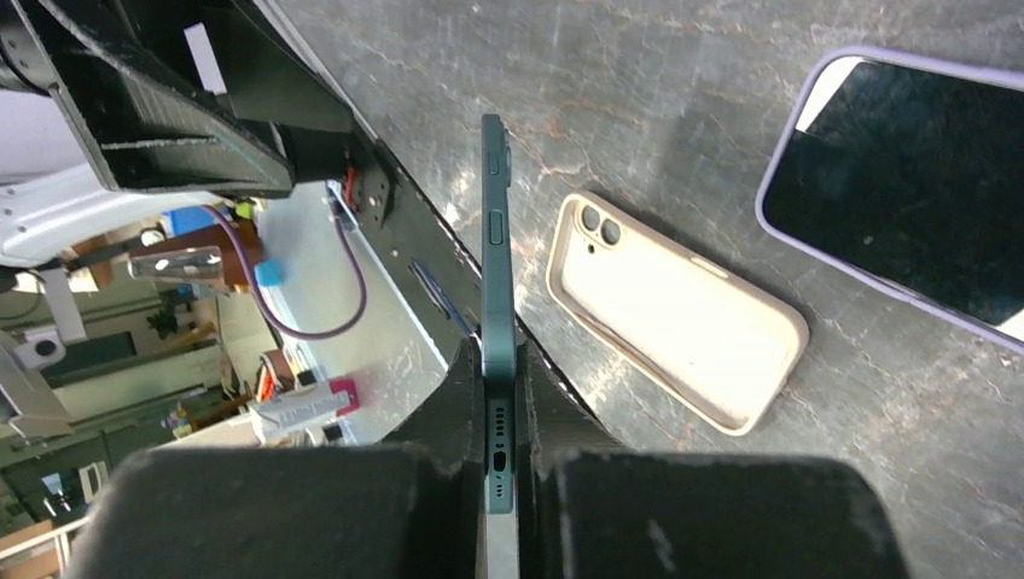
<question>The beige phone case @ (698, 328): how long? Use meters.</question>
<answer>about 0.156 meters</answer>
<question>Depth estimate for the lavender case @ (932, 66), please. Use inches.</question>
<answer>about 6.6 inches</answer>
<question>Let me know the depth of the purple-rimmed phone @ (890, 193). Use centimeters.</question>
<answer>about 18.5 centimeters</answer>
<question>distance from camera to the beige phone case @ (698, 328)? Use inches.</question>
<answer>about 10.8 inches</answer>
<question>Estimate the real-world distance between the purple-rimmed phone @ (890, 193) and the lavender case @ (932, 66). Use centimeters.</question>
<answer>about 4.2 centimeters</answer>
